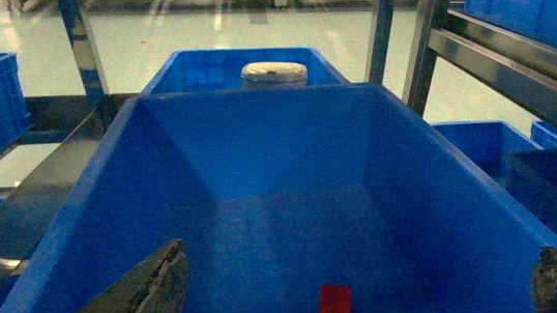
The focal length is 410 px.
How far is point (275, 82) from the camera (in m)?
0.819
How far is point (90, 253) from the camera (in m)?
0.317
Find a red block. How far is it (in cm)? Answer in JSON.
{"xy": [333, 296], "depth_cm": 41.5}
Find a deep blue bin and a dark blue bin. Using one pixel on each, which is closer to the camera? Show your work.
Deep blue bin: at (290, 191), depth: about 65.6 cm
Dark blue bin: at (7, 121), depth: about 86.5 cm
Depths: 65.6 < 86.5
Answer: deep blue bin
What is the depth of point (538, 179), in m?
0.771
